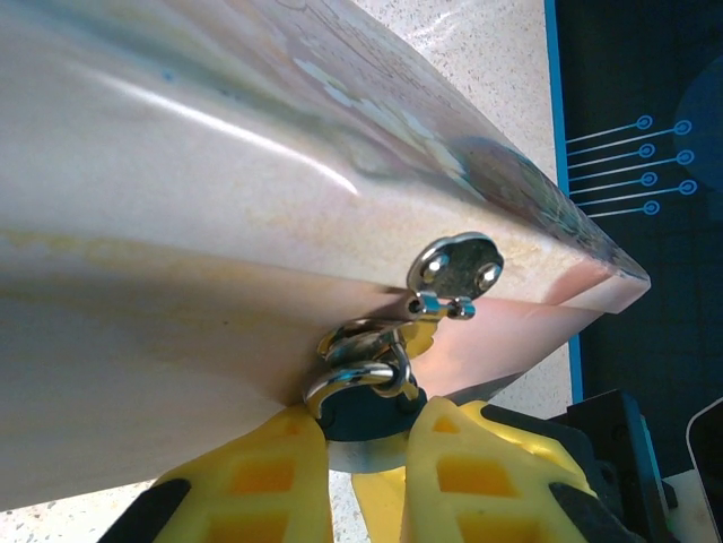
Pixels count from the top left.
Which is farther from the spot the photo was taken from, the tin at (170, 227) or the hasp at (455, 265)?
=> The hasp.
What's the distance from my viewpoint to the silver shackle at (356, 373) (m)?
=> Around 0.074m.
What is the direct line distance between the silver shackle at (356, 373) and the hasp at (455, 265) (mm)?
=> Around 24mm.
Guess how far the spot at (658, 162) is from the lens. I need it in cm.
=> Around 55.2cm.
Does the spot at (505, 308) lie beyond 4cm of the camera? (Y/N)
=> Y.
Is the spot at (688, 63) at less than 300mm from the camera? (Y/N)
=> N.
